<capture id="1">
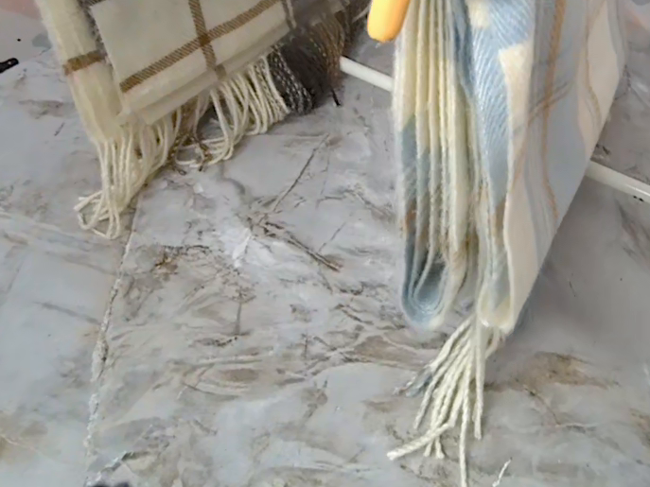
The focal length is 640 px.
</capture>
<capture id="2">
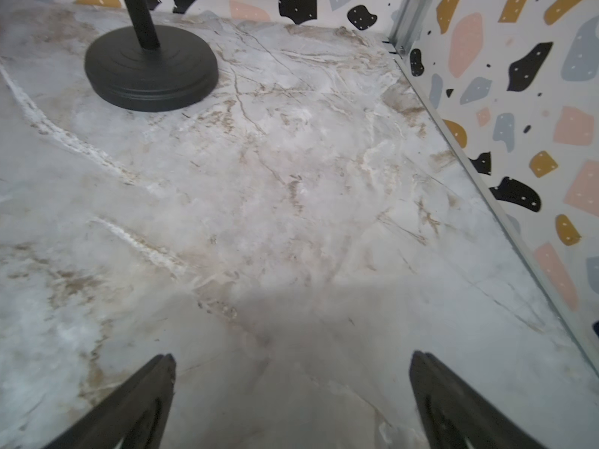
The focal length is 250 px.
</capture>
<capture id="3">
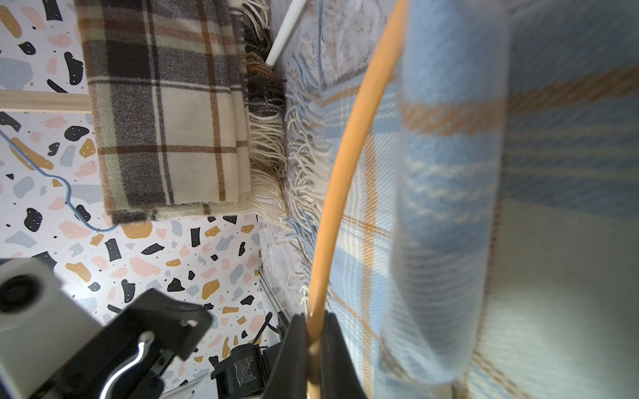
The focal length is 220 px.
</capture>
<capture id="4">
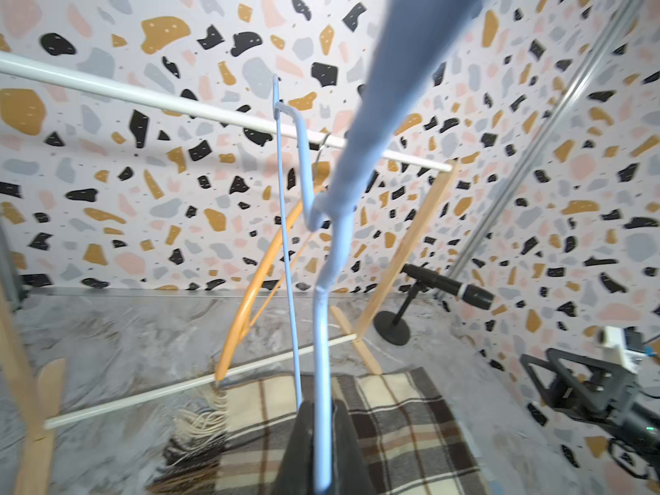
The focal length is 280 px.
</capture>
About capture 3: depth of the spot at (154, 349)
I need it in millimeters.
Approximately 187 mm.
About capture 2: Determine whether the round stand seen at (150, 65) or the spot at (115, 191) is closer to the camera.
It looks like the spot at (115, 191) is nearer.
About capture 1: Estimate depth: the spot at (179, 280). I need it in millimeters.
Somewhere near 512 mm.
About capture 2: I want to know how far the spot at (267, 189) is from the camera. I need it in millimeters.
It's roughly 186 mm from the lens.
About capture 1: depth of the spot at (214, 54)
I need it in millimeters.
524 mm from the camera.
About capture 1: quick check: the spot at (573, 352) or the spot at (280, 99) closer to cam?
It looks like the spot at (573, 352) is nearer.
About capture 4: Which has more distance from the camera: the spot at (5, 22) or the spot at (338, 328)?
The spot at (338, 328) sits farther back.
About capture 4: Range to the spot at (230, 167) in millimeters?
That's 554 mm.
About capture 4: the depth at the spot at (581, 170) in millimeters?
Around 741 mm.
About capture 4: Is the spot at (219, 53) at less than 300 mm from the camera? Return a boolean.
False
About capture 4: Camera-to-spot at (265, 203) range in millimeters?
About 627 mm from the camera.
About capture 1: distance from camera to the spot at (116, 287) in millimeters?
The depth is 523 mm.
